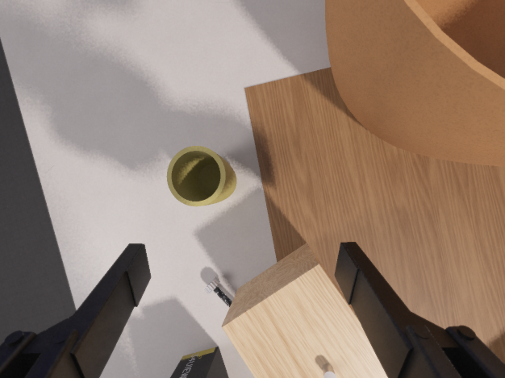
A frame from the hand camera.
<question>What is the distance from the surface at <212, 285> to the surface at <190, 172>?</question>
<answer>4 inches</answer>
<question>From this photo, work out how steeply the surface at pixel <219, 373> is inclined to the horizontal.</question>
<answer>90°</answer>
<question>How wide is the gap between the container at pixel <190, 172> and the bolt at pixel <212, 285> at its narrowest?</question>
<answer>3 inches</answer>
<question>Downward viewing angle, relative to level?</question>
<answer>84°</answer>
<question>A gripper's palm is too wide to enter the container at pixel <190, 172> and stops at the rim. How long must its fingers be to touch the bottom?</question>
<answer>2 inches</answer>
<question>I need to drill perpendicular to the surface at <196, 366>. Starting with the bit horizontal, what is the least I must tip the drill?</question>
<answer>0°</answer>
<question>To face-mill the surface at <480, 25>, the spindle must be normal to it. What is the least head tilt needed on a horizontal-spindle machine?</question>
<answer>90°</answer>
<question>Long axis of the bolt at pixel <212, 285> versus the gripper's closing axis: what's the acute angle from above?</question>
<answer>44°</answer>
